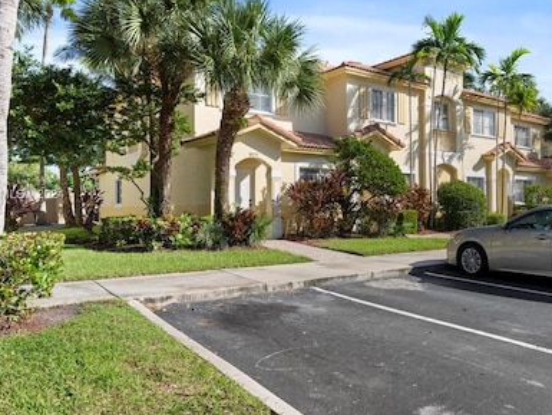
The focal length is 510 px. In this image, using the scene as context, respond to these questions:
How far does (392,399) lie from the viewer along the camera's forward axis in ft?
14.2

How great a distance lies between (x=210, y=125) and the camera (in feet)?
60.4

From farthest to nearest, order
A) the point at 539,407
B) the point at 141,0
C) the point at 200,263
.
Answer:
1. the point at 141,0
2. the point at 200,263
3. the point at 539,407

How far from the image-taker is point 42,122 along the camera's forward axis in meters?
15.9

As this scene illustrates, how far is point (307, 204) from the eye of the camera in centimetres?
1742

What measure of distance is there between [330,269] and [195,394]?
7212mm

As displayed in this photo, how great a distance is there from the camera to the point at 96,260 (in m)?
12.1

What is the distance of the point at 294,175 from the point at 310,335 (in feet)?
41.2

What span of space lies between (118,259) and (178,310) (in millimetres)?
4903

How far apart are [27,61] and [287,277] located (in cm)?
1194

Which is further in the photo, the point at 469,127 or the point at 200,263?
the point at 469,127

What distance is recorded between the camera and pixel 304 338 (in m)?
6.26

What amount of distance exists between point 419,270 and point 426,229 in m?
10.2

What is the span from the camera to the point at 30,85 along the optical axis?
15.9m

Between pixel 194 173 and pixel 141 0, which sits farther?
pixel 194 173

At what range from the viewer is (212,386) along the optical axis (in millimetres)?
4390

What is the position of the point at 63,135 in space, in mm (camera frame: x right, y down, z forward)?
(-6079, -2095, 15658)

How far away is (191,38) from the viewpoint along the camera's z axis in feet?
43.8

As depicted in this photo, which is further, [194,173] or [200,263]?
[194,173]

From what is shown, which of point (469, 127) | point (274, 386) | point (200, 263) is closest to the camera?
point (274, 386)

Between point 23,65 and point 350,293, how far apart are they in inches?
520

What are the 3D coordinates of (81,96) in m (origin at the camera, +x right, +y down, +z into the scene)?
(-5.73, -3.30, 15.98)

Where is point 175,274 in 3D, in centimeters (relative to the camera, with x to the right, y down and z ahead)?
(-197, 134, 1059)
